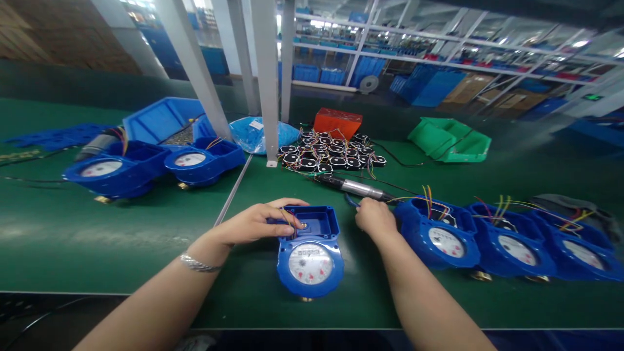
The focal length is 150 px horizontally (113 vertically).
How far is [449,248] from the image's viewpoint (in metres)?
0.24

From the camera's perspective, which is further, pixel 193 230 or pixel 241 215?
pixel 193 230

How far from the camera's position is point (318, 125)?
578mm

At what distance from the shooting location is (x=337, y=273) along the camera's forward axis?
0.19 meters

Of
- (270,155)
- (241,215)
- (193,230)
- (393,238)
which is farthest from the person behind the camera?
(270,155)

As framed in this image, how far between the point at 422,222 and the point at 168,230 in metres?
0.45

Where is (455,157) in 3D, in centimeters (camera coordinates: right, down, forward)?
(51.7, -8.2, 52.9)

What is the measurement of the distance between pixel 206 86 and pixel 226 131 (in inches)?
5.56

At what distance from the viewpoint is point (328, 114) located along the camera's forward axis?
22.08 inches

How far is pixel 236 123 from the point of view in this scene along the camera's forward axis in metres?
0.48

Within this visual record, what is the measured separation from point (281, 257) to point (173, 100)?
2.189ft

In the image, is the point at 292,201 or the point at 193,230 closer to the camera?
the point at 292,201

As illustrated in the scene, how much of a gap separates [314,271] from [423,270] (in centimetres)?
16.1

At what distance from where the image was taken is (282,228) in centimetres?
20.6

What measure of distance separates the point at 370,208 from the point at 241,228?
0.23 metres

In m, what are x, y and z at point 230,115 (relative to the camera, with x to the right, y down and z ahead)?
(-0.280, -0.301, 0.578)

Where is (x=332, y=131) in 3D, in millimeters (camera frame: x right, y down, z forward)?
(104, -221, 579)

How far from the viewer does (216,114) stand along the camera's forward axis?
0.37m

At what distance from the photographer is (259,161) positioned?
467 mm

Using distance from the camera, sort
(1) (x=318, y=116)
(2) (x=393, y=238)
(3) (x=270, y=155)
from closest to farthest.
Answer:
(2) (x=393, y=238)
(3) (x=270, y=155)
(1) (x=318, y=116)

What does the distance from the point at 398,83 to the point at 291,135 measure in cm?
527.7

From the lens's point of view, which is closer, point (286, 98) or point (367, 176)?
point (367, 176)

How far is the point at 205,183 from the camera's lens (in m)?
0.38
